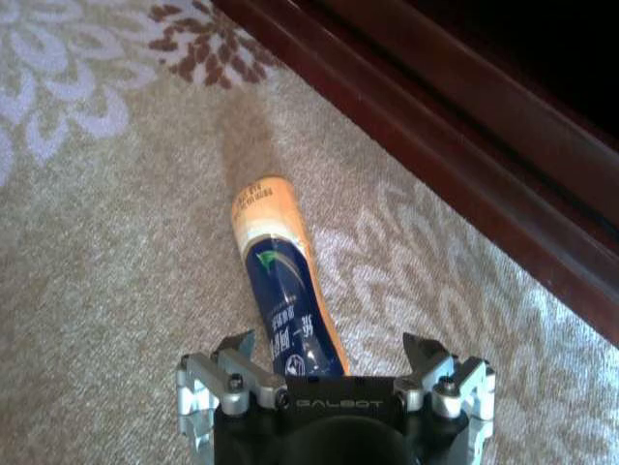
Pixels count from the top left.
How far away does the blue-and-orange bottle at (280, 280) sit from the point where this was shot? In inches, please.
~9.9 inches
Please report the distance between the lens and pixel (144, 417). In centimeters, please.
~24.9 centimeters
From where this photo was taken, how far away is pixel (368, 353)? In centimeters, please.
~29.5 centimeters
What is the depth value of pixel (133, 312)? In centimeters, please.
~28.0 centimeters
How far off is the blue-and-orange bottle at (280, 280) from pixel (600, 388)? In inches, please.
~13.1 inches
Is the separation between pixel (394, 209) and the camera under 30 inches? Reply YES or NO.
YES
